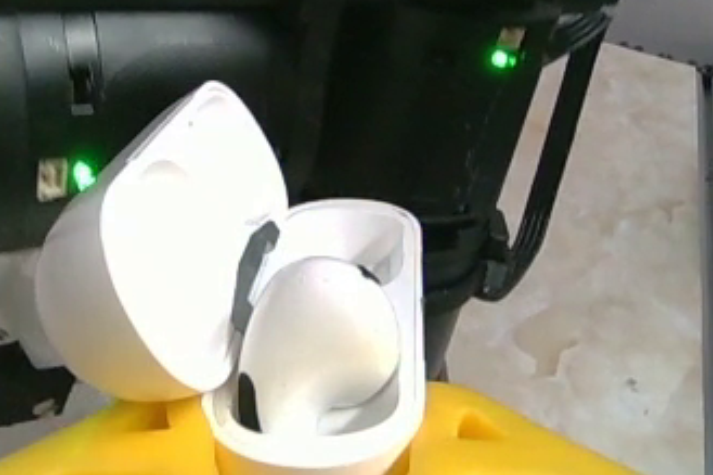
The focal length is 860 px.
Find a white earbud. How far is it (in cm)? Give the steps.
Location: (319, 343)
Edge pixels: (239, 389), (385, 296)
Apparent size = √((385 − 239)² + (389 − 296)²) = 173 px
Actual size ≈ 1.6 cm
Depth = focal length × actual size ÷ apparent size = 860 × 1.6 ÷ 173 = 8.0 cm
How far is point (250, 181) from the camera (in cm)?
10.9
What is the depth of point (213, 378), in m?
0.078
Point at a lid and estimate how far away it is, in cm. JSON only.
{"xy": [141, 254], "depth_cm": 7.7}
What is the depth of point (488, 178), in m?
0.185
